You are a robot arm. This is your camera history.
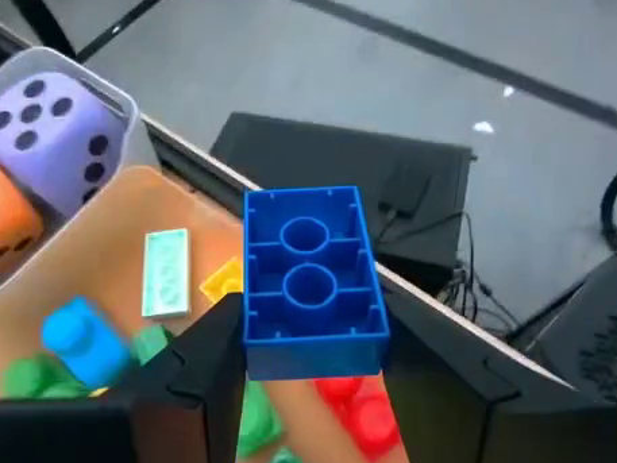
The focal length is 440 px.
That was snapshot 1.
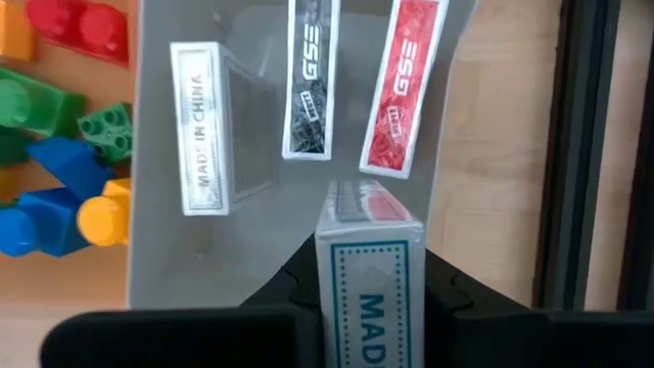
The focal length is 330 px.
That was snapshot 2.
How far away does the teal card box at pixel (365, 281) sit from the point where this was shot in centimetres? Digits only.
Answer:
5.9
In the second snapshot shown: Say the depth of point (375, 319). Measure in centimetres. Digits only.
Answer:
6.0
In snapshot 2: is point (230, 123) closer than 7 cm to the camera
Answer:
nope
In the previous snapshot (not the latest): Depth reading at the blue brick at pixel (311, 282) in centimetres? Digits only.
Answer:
10.1
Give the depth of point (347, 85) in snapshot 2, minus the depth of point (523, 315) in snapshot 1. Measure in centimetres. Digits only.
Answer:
-91.7
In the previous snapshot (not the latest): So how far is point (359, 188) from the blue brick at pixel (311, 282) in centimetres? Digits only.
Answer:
66.0
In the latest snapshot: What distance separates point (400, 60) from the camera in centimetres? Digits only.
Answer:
11.6
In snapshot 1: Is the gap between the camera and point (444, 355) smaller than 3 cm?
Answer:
nope
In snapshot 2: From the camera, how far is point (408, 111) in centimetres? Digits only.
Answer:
11.9
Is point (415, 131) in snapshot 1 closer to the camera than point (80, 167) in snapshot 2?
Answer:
nope
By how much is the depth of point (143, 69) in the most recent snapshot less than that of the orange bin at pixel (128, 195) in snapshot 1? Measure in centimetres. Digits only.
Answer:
15.0
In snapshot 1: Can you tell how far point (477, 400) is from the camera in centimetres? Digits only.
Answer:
6.3
